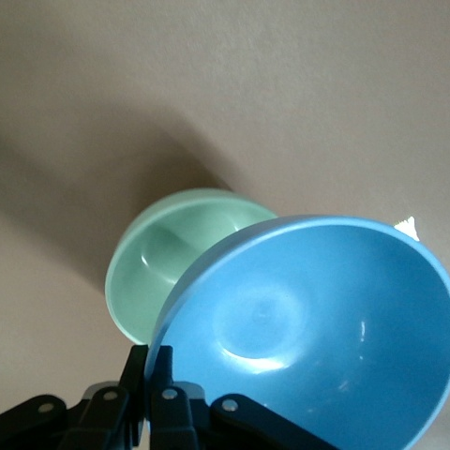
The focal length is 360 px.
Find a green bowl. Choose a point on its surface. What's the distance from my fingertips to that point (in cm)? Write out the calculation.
Where the fingertips would meet: pixel (150, 366), depth: about 16.4 cm
Green bowl: pixel (166, 263), depth: about 28.1 cm
Forward = object depth - fingertip depth = 28.1 - 16.4 = 11.7 cm
Right of the fingertips: about 0.5 cm
Down from the fingertips: about -3.5 cm
Straight-line distance = sqrt(forward^2 + right^2 + down^2) = sqrt(11.7^2 + 0.5^2 + (-3.5)^2) = 12.2 cm
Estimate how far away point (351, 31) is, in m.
0.230
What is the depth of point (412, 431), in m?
0.147
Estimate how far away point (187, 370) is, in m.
0.176
